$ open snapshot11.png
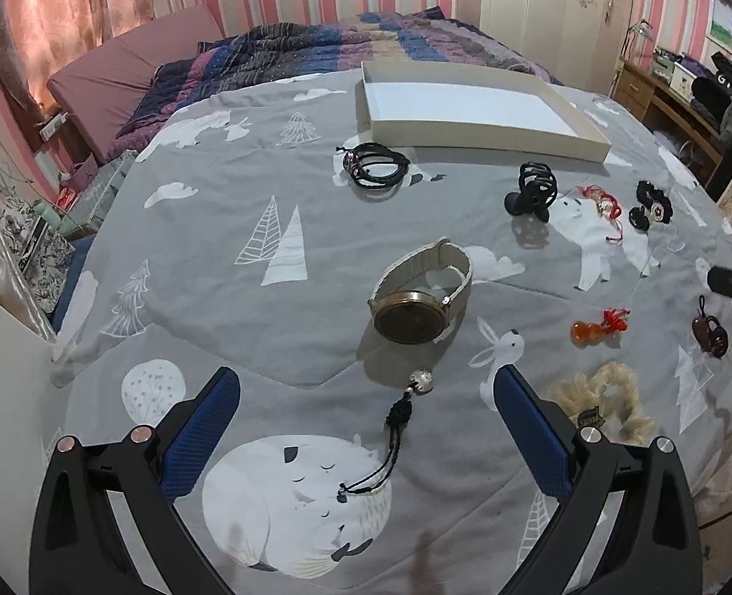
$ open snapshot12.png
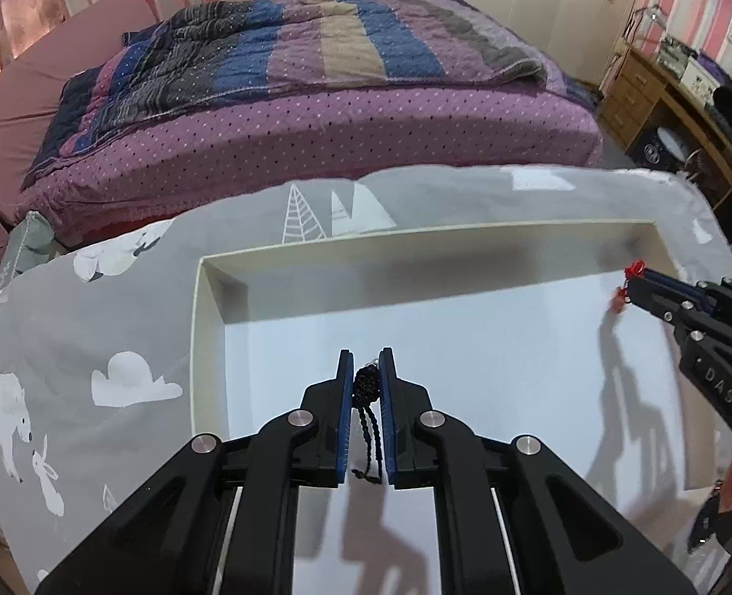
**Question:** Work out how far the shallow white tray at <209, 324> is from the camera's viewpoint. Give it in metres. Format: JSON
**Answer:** {"answer_m": 0.144}

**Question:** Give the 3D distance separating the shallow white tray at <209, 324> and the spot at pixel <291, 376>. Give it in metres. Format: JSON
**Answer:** {"answer_m": 0.050}

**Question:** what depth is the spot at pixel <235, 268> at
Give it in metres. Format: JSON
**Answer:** {"answer_m": 0.153}

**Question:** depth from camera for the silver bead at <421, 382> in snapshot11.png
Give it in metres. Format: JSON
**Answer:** {"answer_m": 0.185}

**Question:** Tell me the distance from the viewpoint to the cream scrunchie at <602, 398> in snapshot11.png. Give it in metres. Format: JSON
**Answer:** {"answer_m": 0.155}

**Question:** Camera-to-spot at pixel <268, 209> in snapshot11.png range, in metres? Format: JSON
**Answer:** {"answer_m": 0.269}

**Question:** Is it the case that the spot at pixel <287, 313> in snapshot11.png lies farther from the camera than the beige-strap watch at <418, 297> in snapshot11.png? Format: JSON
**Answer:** {"answer": true}

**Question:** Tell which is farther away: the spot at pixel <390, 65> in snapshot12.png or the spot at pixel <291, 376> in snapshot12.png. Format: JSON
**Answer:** {"answer": "spot at pixel <390, 65> in snapshot12.png"}

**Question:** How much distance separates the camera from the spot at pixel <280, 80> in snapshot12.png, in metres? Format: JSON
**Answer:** {"answer_m": 0.656}

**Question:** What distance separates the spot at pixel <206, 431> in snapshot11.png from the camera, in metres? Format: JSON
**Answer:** {"answer_m": 0.082}

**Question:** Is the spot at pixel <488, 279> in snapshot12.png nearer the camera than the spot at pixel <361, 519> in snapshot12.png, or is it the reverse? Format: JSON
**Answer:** {"answer": "spot at pixel <361, 519> in snapshot12.png"}

